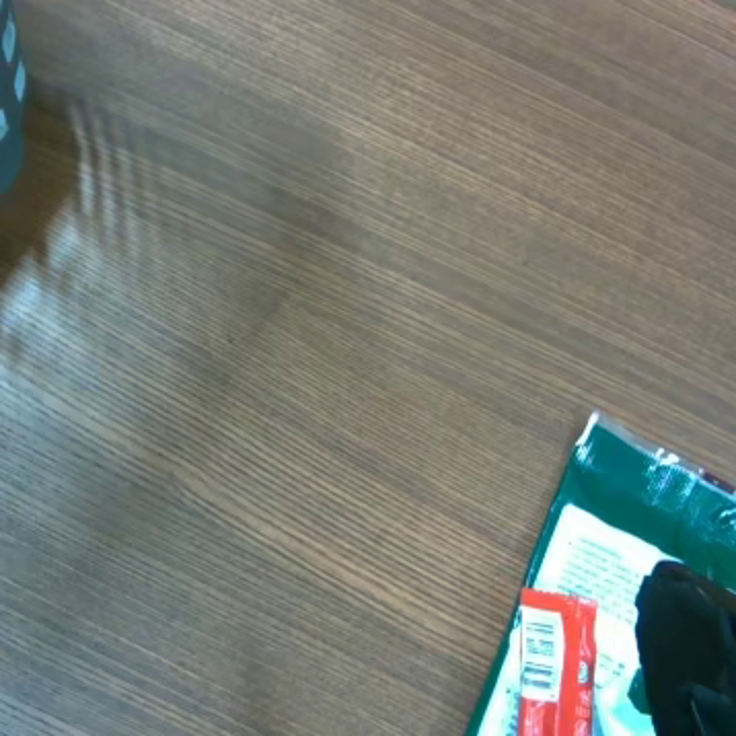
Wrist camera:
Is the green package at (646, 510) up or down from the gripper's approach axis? Down.
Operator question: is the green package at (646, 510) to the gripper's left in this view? Nope.
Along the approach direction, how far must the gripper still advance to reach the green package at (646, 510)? 165mm.
